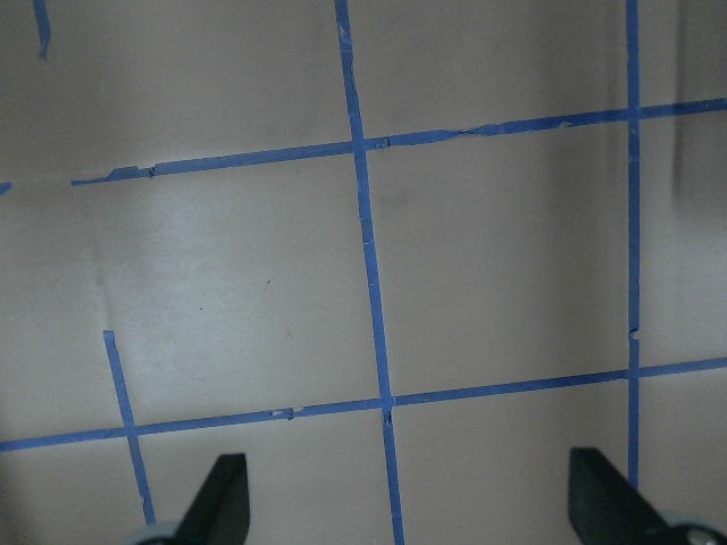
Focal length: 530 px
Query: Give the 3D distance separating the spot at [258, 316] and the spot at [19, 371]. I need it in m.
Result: 0.230
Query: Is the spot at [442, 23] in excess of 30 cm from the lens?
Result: Yes
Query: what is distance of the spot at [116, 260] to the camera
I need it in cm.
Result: 46.9
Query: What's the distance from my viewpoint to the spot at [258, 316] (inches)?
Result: 19.1
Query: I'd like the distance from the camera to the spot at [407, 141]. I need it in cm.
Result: 45.4
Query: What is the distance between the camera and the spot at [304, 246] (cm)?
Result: 47.2
